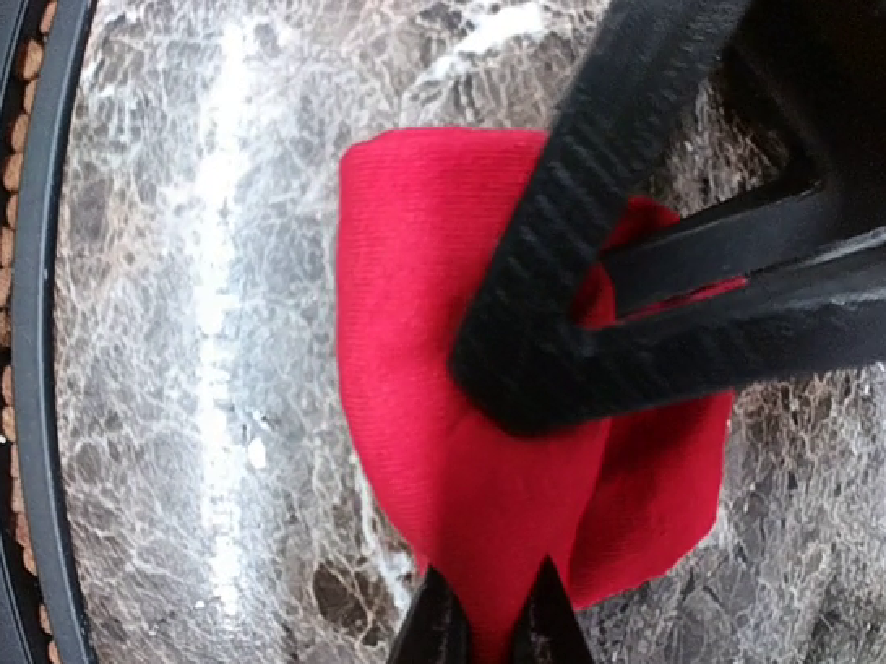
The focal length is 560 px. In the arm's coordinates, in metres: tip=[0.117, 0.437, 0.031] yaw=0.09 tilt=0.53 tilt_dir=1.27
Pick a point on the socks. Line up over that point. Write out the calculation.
Socks: at (414, 322)
Spot straight below the gripper: (489, 586)
Offset right in the picture ≈ -0.012 m
Offset up in the picture ≈ 0.039 m
Picture right, in the arm's axes = (cos(yaw), sin(yaw)) = (cos(0.09), sin(0.09)) = (0.996, 0.090)
Picture up, in the arm's axes = (-sin(yaw), cos(yaw)) = (-0.090, 0.996)
Move = offset right · picture right + offset up · picture up = -0.012 · (0.996, 0.090) + 0.039 · (-0.090, 0.996) = (-0.015, 0.038) m
Goal = tip + move = (0.117, 0.437) + (-0.015, 0.038) = (0.102, 0.475) m
Distance to move = √((-0.015)² + 0.038²) = 0.041 m
Lined up before moving (within 0.02 m)? 0.041 ≥ 0.02, so no
